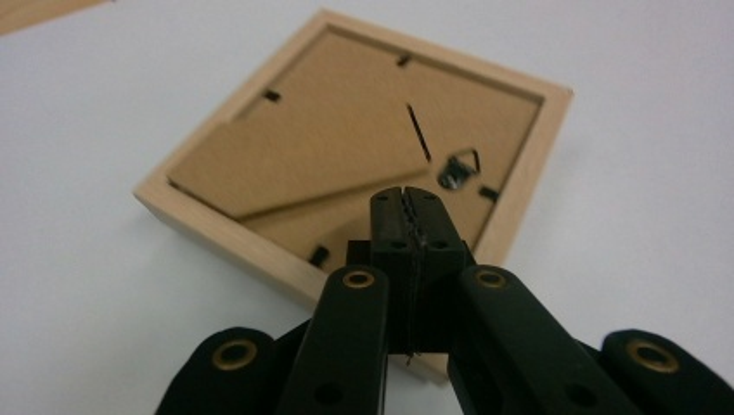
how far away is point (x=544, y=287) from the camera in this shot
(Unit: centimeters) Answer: 13.9cm
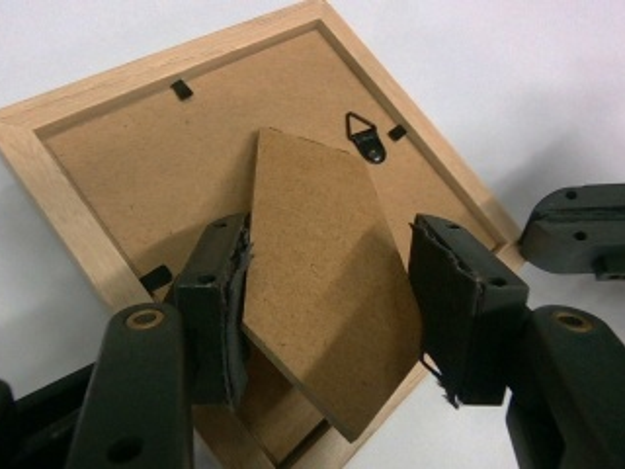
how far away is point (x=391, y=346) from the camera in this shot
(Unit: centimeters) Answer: 7.8cm
